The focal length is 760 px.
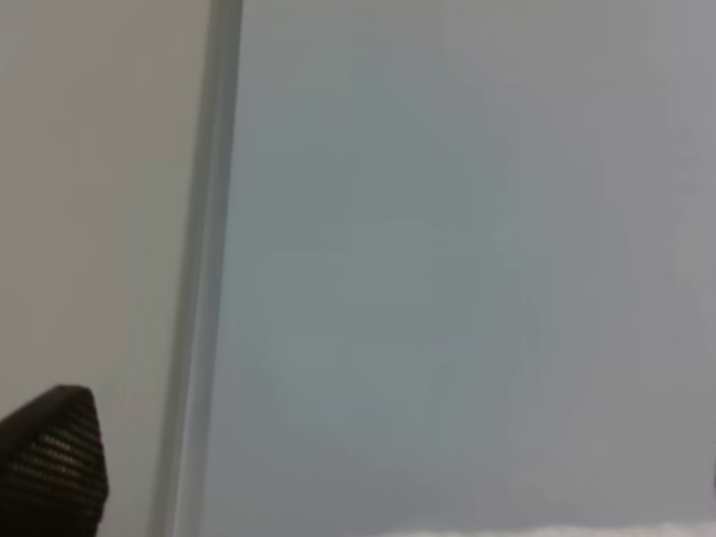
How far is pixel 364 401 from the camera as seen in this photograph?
38.2cm

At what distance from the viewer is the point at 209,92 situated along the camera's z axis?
17.33 inches

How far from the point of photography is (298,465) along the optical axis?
0.371 metres

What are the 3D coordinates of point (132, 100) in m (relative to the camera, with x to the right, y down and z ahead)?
(-0.127, -0.095, 0.427)

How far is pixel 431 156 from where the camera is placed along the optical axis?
43.0cm

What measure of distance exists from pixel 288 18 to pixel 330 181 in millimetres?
115

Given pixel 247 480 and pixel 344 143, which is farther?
pixel 344 143

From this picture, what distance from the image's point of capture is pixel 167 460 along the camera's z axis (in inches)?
14.56

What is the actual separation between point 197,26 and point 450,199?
0.186m

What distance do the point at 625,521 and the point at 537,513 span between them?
0.137ft

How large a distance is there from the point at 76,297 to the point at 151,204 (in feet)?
0.207

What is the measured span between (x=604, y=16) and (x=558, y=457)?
267 millimetres

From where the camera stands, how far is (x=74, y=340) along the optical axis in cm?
38.0

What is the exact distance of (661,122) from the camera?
440 millimetres

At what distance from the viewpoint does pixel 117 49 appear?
1.424 ft

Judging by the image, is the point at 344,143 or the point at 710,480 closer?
the point at 710,480

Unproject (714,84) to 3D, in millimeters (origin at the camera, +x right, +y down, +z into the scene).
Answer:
(209, -108, 450)

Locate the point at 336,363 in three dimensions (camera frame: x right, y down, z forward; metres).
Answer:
(-0.011, 0.049, 0.388)

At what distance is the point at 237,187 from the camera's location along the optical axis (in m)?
0.420

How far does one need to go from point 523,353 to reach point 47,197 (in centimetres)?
26.0
